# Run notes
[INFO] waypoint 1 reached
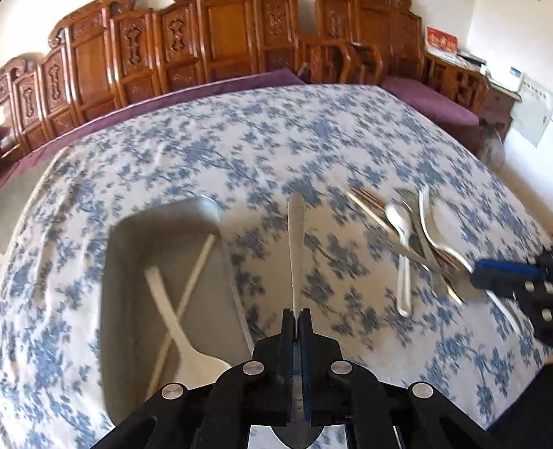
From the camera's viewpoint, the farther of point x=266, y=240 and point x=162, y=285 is point x=266, y=240.
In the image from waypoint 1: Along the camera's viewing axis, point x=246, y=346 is 20.5 cm out.
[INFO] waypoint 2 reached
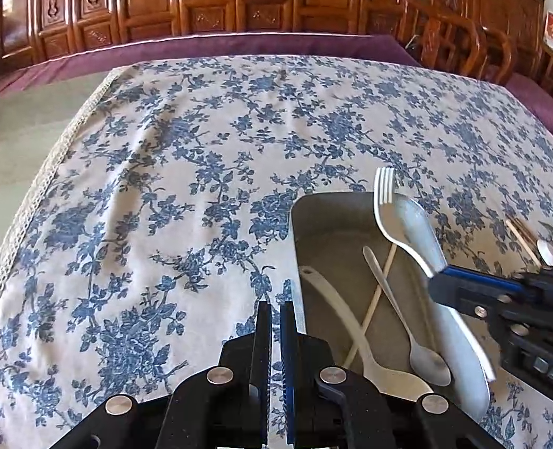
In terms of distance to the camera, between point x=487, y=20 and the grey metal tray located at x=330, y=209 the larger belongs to point x=487, y=20.
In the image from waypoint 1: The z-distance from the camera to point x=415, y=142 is 45.2 cm.
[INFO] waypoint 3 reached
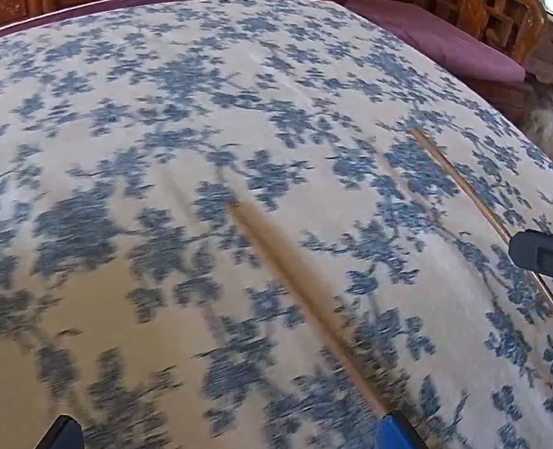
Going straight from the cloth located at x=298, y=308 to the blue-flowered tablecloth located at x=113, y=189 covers 12.9 cm.
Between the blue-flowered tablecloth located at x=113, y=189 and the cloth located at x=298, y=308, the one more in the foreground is the cloth.
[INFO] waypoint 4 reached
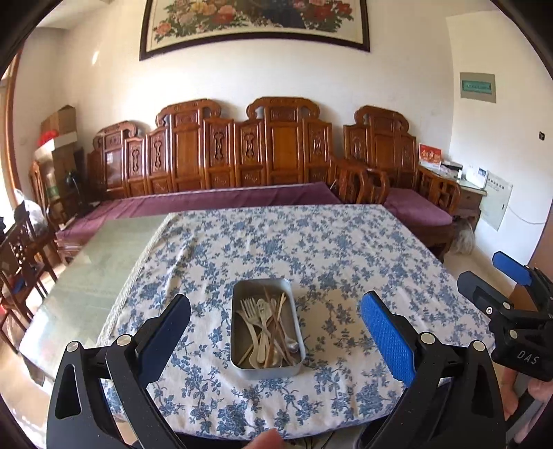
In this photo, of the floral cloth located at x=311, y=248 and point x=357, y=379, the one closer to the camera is point x=357, y=379.
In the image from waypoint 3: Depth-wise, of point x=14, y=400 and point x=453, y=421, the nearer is point x=14, y=400.
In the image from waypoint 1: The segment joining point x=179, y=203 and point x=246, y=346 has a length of 15.6 cm.
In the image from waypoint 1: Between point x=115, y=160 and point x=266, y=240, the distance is 38.1 cm.
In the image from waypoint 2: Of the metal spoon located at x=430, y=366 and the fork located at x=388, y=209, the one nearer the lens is the metal spoon.
